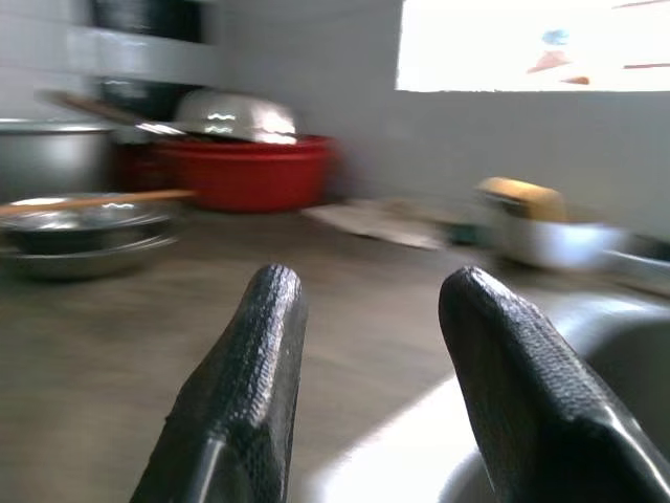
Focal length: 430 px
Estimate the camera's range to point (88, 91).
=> 0.90 m
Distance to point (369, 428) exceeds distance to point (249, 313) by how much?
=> 0.13 m
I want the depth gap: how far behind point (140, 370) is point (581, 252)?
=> 0.17 m
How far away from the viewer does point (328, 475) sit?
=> 0.18 m
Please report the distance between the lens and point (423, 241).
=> 0.53 m
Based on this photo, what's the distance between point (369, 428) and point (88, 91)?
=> 0.97 m
